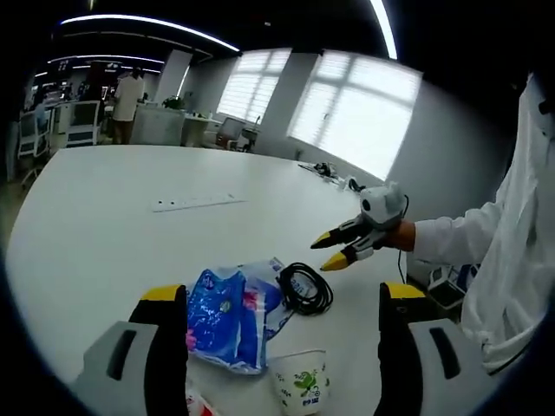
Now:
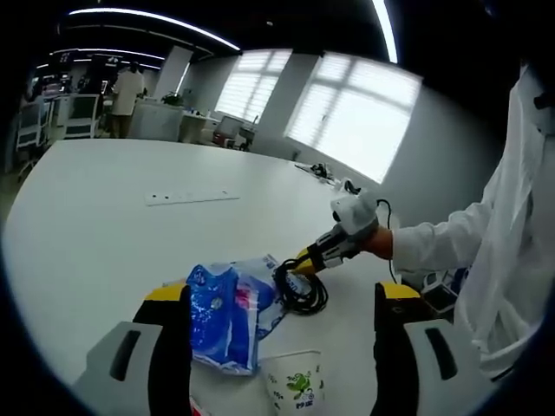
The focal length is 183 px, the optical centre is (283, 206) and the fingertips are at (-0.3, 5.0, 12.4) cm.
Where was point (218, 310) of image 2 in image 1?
[226, 313]
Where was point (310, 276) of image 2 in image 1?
[315, 278]
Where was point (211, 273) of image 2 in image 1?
[219, 277]
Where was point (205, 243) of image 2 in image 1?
[211, 247]
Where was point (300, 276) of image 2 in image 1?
[306, 277]
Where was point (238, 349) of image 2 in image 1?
[246, 350]
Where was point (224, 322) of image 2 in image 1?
[233, 324]
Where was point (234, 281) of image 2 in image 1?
[242, 284]
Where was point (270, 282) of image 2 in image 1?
[276, 284]
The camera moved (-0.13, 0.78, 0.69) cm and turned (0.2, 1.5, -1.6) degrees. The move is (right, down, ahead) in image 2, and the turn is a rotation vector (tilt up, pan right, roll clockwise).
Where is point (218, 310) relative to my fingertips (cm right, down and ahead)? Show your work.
In image 1: (226, 313)
Lens distortion: too large to triangulate
Depth by eye ≈ 18.2 cm
Right of the camera ≈ -7.7 cm
Down from the camera ≈ 12.4 cm
Offset = (right, down, depth) − fingertips = (-7.7, 12.4, 18.2) − (-0.3, 5.0, 12.4) = (-7.4, 7.4, 5.8) cm
Between the fingers? no
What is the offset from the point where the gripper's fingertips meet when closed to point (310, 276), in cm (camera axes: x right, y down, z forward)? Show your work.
In image 1: (315, 278)
Lens distortion: small
With the camera's turn undone = (315, 278) rotated by (-0.2, -1.5, 1.6) degrees = (308, 279)
Shift in y = 279 − 276 = 3 px, too small to triangulate
Depth by eye ≈ 33.9 cm
Right of the camera ≈ 5.3 cm
Down from the camera ≈ 13.9 cm
Offset = (right, down, depth) − fingertips = (5.3, 13.9, 33.9) − (-0.3, 5.0, 12.4) = (5.6, 8.9, 21.5) cm
Between the fingers? no
